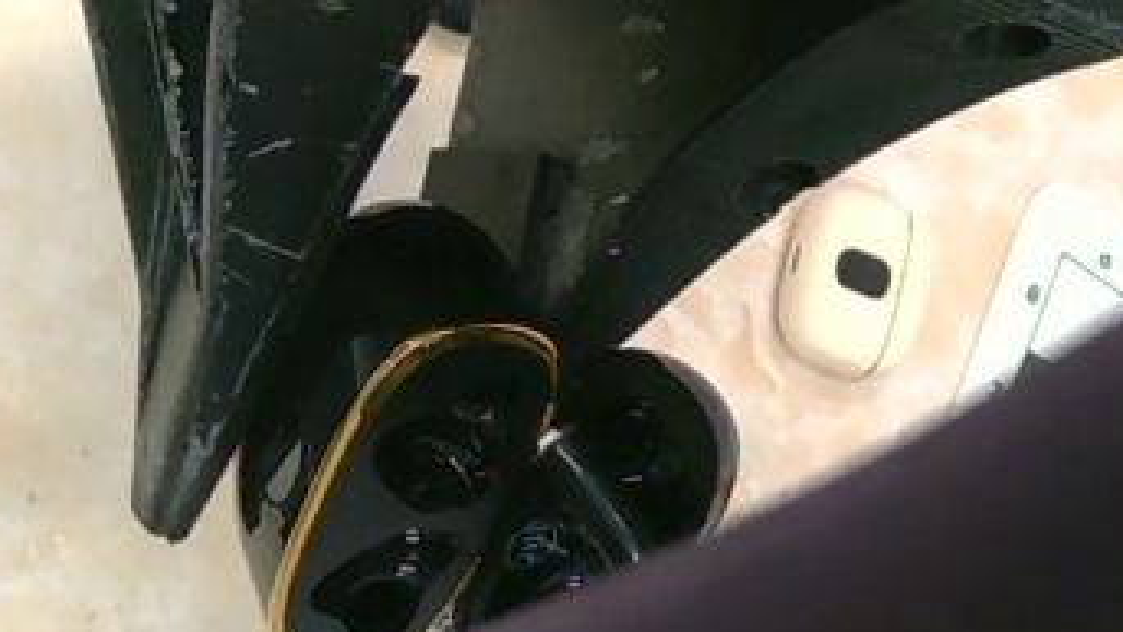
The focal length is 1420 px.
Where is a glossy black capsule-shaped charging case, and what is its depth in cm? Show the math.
Location: (404, 420)
Edges: (274, 391), (509, 499)
Apparent size = sqrt((509 - 274)**2 + (499 - 391)**2) = 259 px
True size ~ 2.7 cm
Depth = focal length * true size / apparent size = 1420 * 2.7 / 259 = 14.8 cm
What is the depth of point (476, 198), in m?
0.175
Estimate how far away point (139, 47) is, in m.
0.163
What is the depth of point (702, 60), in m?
0.140
